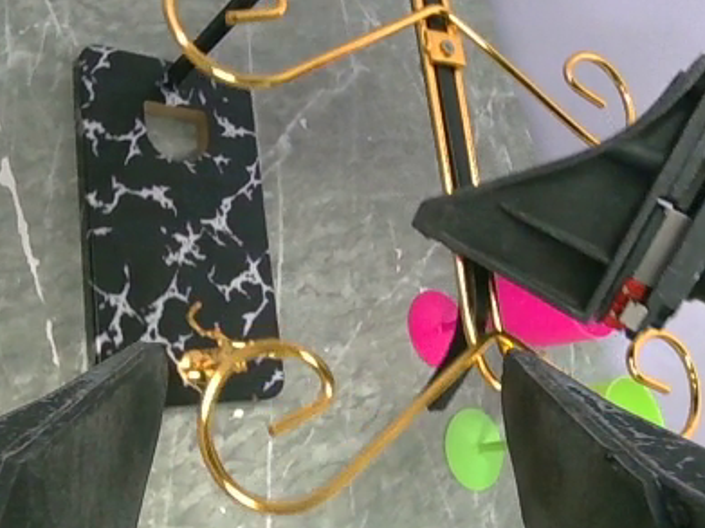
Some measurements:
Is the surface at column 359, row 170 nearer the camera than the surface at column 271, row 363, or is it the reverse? The surface at column 271, row 363.
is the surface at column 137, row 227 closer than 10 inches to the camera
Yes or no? No.
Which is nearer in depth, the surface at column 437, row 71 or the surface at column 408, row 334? The surface at column 437, row 71.
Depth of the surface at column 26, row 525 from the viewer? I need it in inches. 3.3 inches.
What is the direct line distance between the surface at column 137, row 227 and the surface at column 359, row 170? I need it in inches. 9.5 inches.
